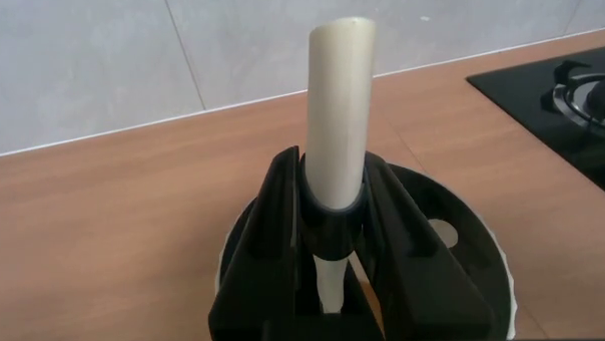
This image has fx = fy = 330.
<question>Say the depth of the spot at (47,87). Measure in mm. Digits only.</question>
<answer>551</answer>
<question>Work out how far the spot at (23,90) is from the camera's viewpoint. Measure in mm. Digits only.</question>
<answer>543</answer>
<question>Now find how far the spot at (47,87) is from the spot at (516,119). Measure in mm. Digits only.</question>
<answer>800</answer>
